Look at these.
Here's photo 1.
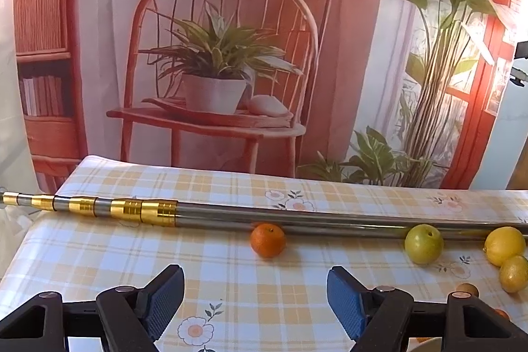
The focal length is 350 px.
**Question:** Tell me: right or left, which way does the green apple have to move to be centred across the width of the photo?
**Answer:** left

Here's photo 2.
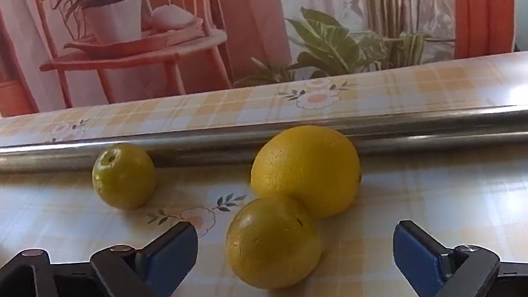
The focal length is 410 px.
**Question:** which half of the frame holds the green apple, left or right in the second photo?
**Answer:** left

